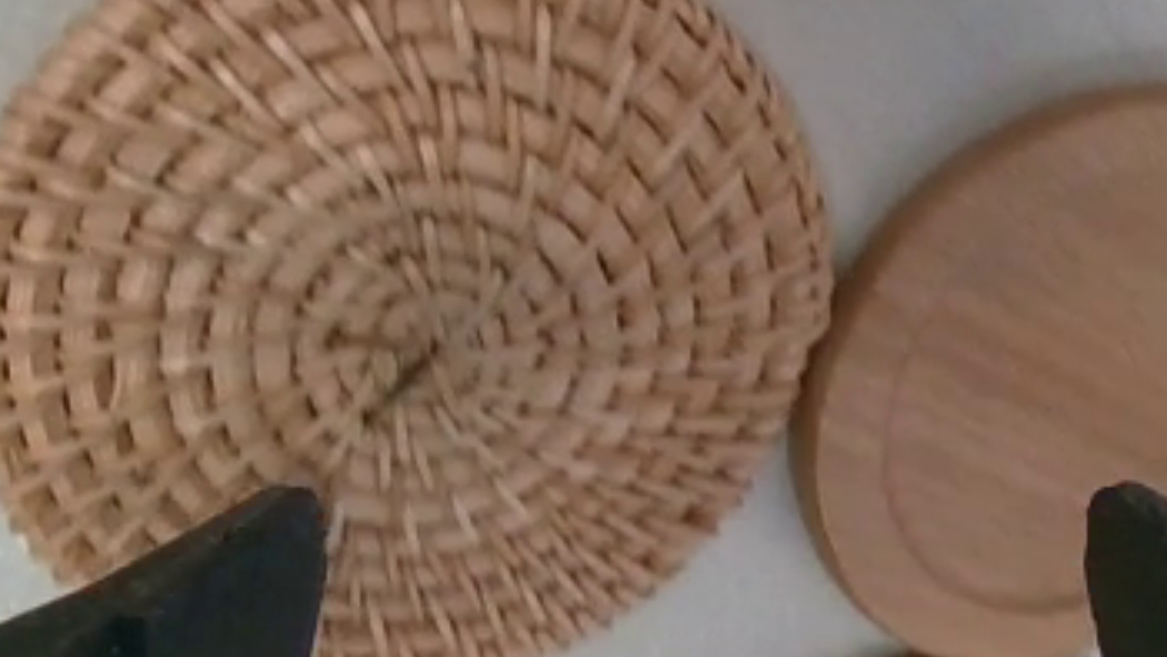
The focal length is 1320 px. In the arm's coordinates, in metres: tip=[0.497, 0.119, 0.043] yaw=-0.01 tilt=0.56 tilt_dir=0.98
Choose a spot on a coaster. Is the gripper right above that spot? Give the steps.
Coaster: at (1125, 288)
Spot straight below the gripper: (653, 436)
Offset right in the image ≈ 0.067 m
Offset up in the image ≈ 0.012 m
Image right, in the arm's axes = (cos(yaw), sin(yaw)) = (cos(-0.01), sin(-0.01)) = (1.000, -0.010)
Image up, in the arm's axes = (-sin(yaw), cos(yaw)) = (0.010, 1.000)
Move = offset right * image right + offset up * image up = 0.067 * (1.000, -0.010) + 0.012 * (0.010, 1.000) = (0.067, 0.011) m
Goal = tip + move = (0.497, 0.119) + (0.067, 0.011) = (0.564, 0.130) m
Length of the move = sqrt(0.067^2 + 0.011^2) = 0.068 m
Lined up (within 0.02 m)? 0.068 >= 0.02, so no
